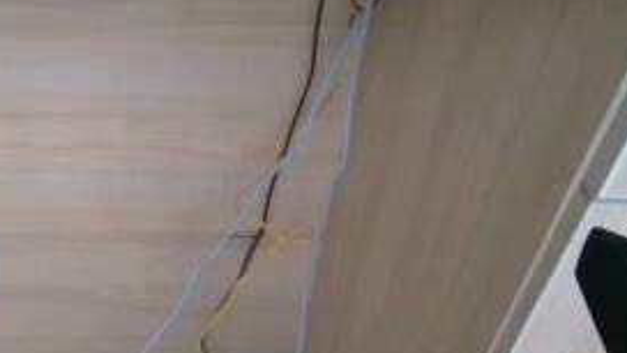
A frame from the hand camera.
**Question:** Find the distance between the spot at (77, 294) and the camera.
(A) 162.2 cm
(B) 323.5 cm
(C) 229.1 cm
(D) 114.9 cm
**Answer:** (D)

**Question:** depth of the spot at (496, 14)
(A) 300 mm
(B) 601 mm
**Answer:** (B)

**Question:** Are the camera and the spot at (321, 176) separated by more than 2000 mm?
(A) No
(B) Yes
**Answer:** (A)

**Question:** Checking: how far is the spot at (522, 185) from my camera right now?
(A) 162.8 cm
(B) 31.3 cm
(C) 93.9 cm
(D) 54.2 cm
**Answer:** (D)

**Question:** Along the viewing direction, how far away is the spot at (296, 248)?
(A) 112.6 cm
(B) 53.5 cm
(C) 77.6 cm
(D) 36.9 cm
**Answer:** (A)

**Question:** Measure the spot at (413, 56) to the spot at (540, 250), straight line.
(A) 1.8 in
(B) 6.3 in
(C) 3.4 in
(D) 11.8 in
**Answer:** (D)

